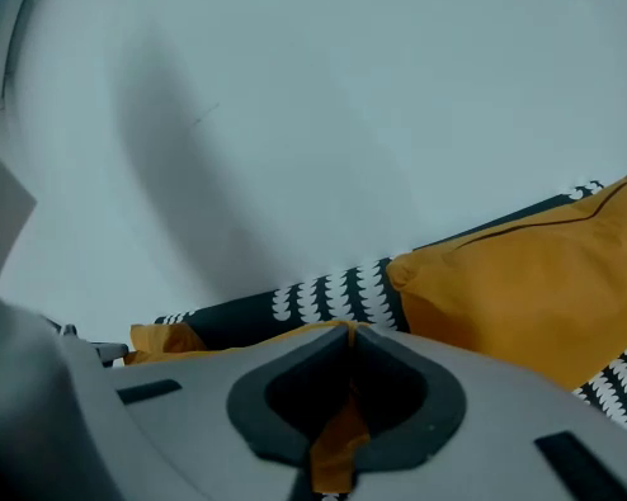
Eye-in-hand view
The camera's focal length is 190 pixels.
| the spot at (340, 165) distance from lens | 27.2 cm |
| the spot at (265, 135) camera depth | 27.1 cm |
| the spot at (253, 137) depth (from camera) | 27.6 cm |
| true distance the spot at (340, 165) to the spot at (265, 135) | 12.8 cm |
| the spot at (295, 256) depth estimate | 39.0 cm |
| the spot at (389, 88) depth value | 19.3 cm |
